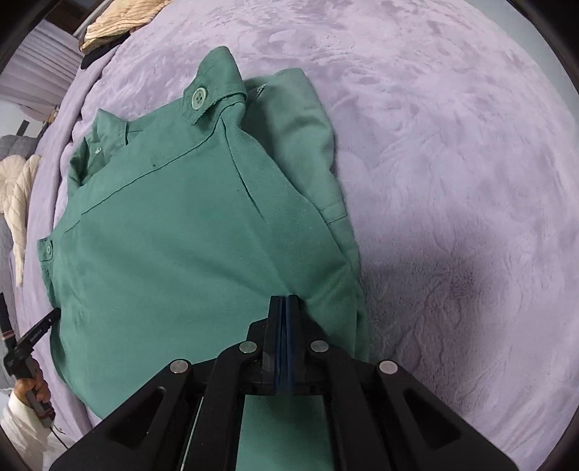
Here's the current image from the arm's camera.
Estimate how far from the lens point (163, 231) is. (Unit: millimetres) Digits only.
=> 133
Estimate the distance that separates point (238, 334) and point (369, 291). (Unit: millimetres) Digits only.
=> 76
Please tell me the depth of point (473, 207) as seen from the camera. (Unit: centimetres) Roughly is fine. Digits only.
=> 8
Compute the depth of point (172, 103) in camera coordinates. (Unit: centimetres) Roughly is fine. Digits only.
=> 15
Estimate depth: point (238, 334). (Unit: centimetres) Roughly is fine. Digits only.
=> 12
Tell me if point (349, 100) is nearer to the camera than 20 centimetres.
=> Yes.
